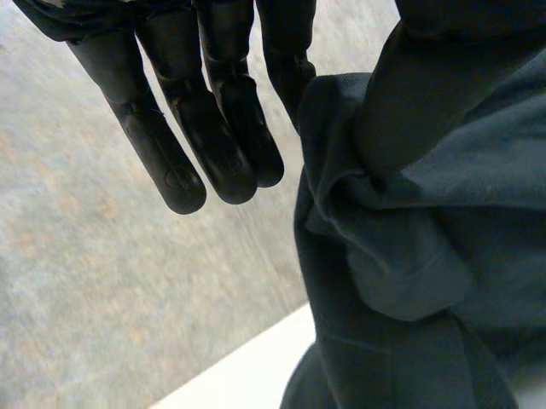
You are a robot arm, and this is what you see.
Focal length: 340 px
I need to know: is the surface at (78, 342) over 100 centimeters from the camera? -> No.
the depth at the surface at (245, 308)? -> Approximately 74.5 centimeters.
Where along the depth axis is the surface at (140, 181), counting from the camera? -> Approximately 66.5 centimeters.
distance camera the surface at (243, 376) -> Approximately 65.5 centimeters.
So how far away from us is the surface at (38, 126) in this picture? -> Approximately 60.1 centimeters.
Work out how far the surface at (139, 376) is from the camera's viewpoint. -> Approximately 66.4 centimeters.
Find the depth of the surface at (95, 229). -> Approximately 63.7 centimeters.
